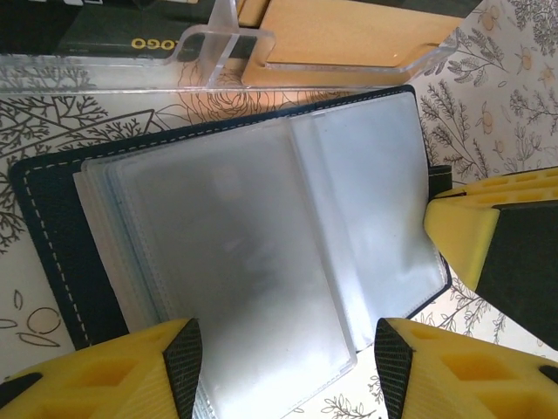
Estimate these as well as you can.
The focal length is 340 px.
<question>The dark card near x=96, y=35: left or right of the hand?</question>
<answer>left</answer>
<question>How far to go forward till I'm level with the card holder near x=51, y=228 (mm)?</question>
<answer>roughly 9 mm</answer>
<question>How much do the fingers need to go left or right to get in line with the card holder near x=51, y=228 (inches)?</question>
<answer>left by 2.5 in</answer>
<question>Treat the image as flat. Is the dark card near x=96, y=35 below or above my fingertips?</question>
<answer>above</answer>
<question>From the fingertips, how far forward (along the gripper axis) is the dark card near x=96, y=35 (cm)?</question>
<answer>roughly 3.1 cm</answer>
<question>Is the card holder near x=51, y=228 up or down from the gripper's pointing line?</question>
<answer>up</answer>
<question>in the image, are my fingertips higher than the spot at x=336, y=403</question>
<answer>yes</answer>
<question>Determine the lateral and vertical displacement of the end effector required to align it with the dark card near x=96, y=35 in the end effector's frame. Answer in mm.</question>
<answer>left by 51 mm, then up by 75 mm</answer>
